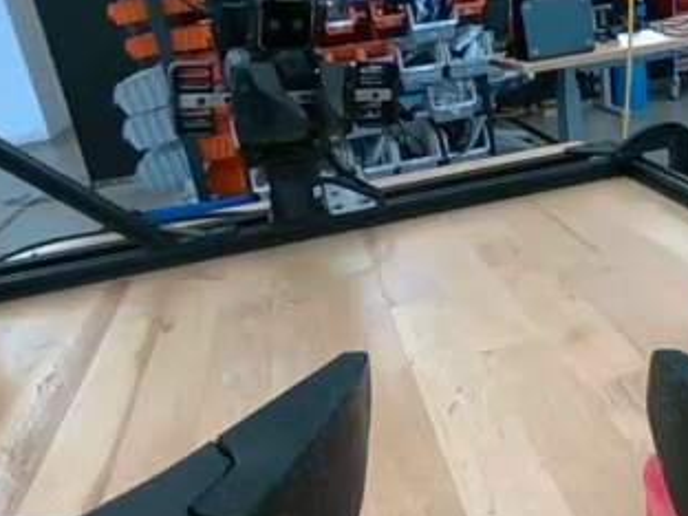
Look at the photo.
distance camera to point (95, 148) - 424.6 centimetres
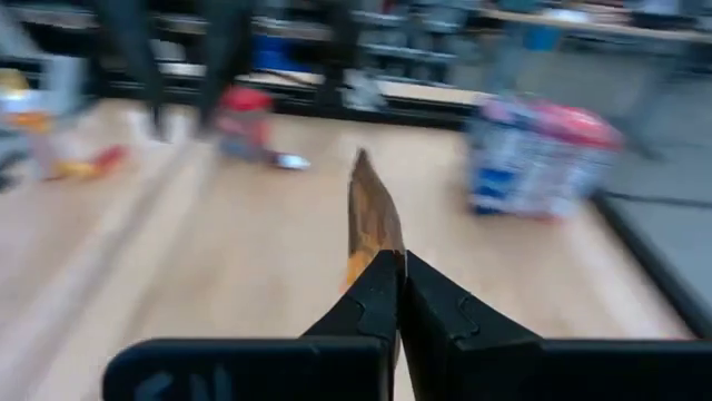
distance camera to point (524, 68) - 360.5 centimetres
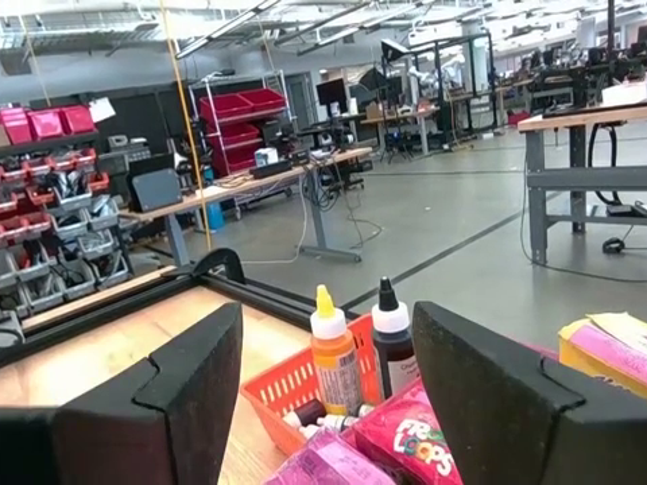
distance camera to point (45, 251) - 196.0 centimetres
